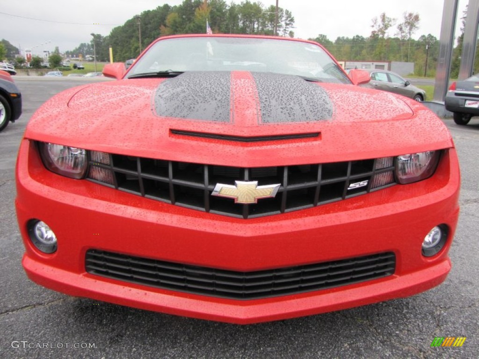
| the front bumper at (234, 243) observed depth | 1.96 metres |
| depth reading for the front grille at (238, 280) | 2.08 metres |
| 3D dist the red sports car at (237, 185) to point (266, 247) | 0.26 metres |
| true distance the windshield at (238, 57) to the car hood at (238, 120) | 1.46 metres |
| the car hood at (238, 120) compared to the windshield at (238, 57), nearer | the car hood |
| estimated depth of the red sports car at (237, 185) | 1.97 metres |
| range the headlight housing at (64, 160) to the front bumper at (234, 243) | 0.81 metres |
| range to the headlight housing at (64, 160) | 2.16 metres |
